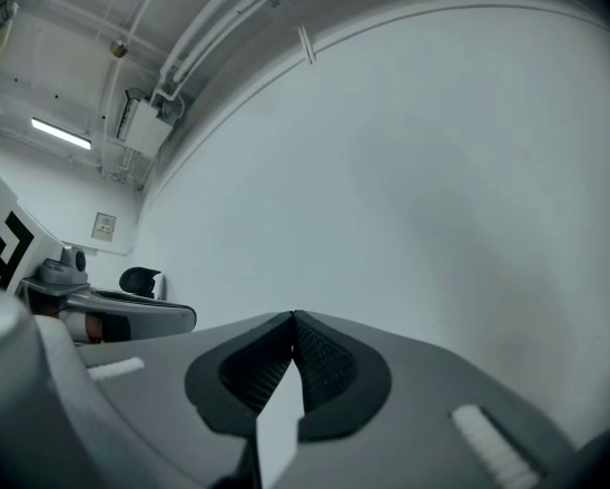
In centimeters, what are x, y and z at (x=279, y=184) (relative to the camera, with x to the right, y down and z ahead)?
(-7.6, -18.2, 48.8)

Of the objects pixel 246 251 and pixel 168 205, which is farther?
pixel 168 205

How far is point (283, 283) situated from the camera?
0.42 meters

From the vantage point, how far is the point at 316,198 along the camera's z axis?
40.5 centimetres

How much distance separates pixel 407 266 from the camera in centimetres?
27.6

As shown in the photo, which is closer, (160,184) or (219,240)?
(219,240)

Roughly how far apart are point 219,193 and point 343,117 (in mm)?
593

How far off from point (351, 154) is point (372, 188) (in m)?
0.11

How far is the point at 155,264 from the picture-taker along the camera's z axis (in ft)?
3.76

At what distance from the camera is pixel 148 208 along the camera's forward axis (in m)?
1.80

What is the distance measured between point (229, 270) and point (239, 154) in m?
0.51

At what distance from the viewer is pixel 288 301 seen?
0.40 metres

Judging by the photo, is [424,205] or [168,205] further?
[168,205]

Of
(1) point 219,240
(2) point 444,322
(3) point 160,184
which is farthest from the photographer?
(3) point 160,184

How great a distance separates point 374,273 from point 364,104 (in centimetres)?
44.7

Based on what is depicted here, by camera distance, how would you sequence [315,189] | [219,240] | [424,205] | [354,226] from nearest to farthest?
[424,205]
[354,226]
[315,189]
[219,240]

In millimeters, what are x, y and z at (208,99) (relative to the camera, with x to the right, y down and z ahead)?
(-1106, -1661, 1379)

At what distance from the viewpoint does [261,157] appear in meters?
0.57

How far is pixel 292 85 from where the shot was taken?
1.854 ft

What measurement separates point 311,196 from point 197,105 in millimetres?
2372

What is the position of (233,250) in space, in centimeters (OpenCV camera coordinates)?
(-25.0, 2.1, 56.0)

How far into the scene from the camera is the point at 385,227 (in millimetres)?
308

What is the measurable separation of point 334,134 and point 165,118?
223.4 centimetres
